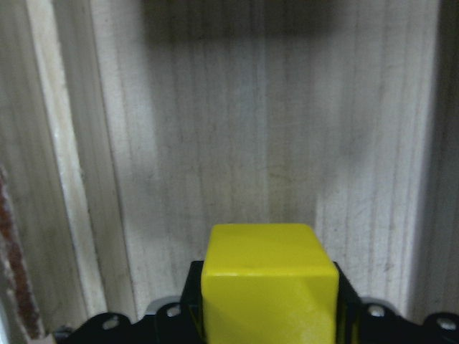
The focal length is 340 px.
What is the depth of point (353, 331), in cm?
11.3
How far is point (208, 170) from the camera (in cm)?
16.7
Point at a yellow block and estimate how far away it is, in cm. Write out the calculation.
Position in the image: (270, 281)
Endpoints: (201, 283), (337, 283)
Size in pixels = 337 − 201 = 136 px
Physical size ≈ 4.8 cm
Depth = focal length × physical size / size in pixels = 340 × 4.8 / 136 = 12.0 cm
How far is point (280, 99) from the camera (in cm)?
16.1
